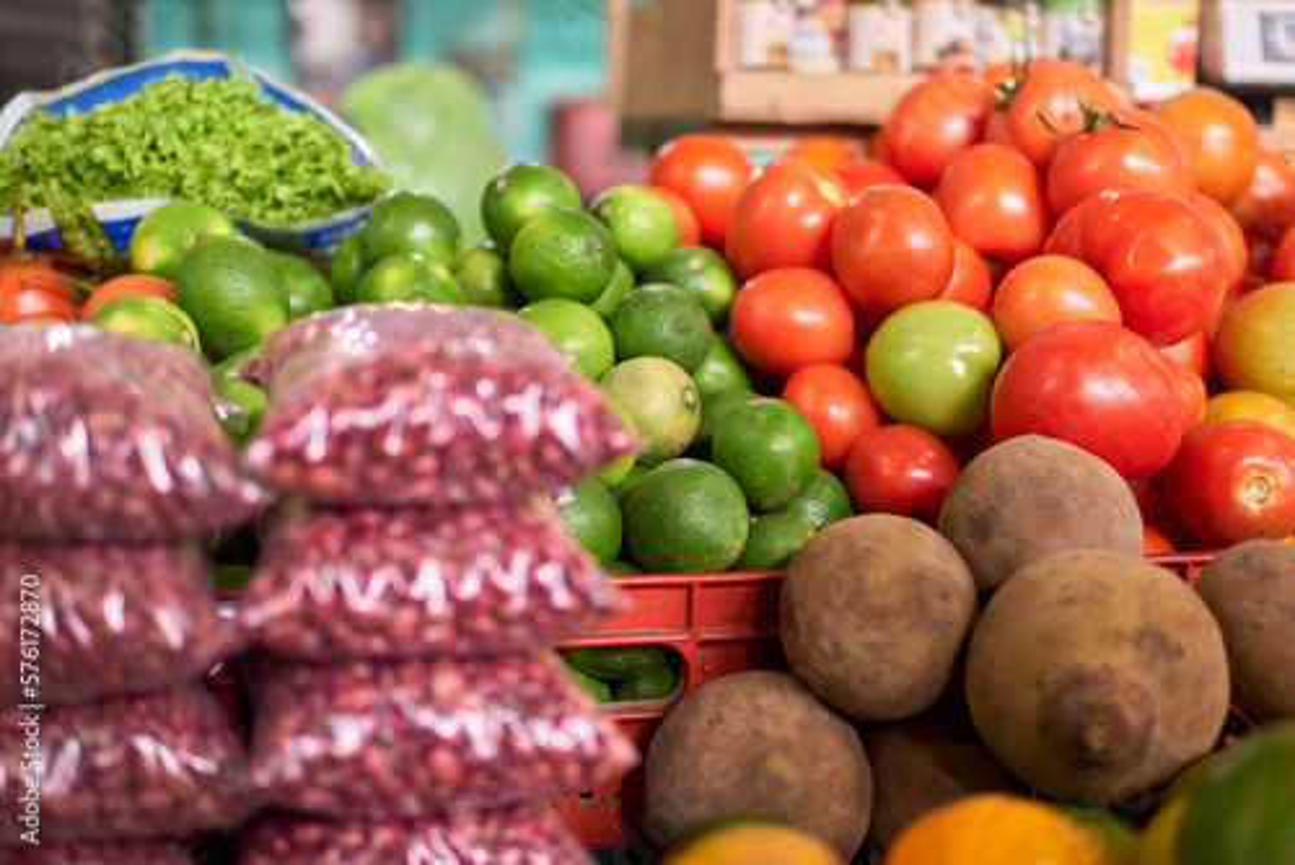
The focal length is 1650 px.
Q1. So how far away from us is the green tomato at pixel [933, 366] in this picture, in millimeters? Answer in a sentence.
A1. The camera sees the green tomato at pixel [933, 366] at a depth of 780 mm.

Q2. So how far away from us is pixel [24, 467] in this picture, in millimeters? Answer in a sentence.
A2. The camera sees pixel [24, 467] at a depth of 490 mm.

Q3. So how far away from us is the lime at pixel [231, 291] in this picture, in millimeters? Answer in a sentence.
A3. The camera sees the lime at pixel [231, 291] at a depth of 754 mm.

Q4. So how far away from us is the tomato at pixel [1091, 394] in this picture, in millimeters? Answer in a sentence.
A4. The camera sees the tomato at pixel [1091, 394] at a depth of 708 mm.

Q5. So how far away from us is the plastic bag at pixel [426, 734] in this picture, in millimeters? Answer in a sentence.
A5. The camera sees the plastic bag at pixel [426, 734] at a depth of 512 mm.

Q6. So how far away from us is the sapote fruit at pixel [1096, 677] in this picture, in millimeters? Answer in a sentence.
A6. The camera sees the sapote fruit at pixel [1096, 677] at a depth of 538 mm.

